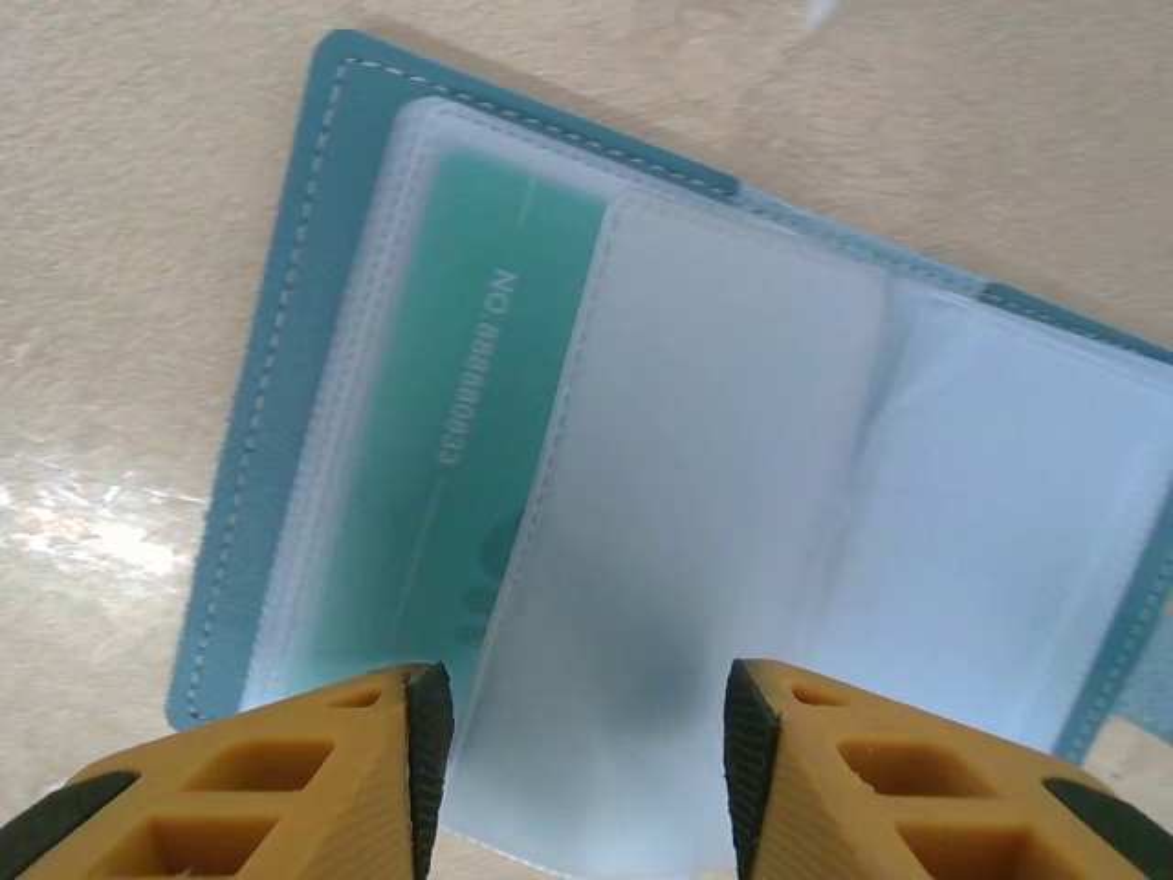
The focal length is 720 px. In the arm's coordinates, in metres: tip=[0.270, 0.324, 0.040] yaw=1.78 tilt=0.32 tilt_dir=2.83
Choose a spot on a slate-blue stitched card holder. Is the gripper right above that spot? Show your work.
Slate-blue stitched card holder: at (257, 459)
Where the gripper would land: (571, 640)
Gap right in the image ≈ -0.043 m
Gap up in the image ≈ 0.030 m
Image right, in the arm's axes = (cos(yaw), sin(yaw)) = (cos(1.78), sin(1.78)) = (-0.208, 0.978)
Image up, in the arm's axes = (-sin(yaw), cos(yaw)) = (-0.978, -0.208)
Move = gap right × image right + gap up × image up = -0.043 × (-0.208, 0.978) + 0.030 × (-0.978, -0.208) = (-0.020, -0.048) m
Goal = tip + move = (0.270, 0.324) + (-0.020, -0.048) = (0.250, 0.276) m
Distance to move = √((-0.020)² + (-0.048)²) = 0.052 m
Lined up (within 0.02 m)? 0.052 ≥ 0.02, so no
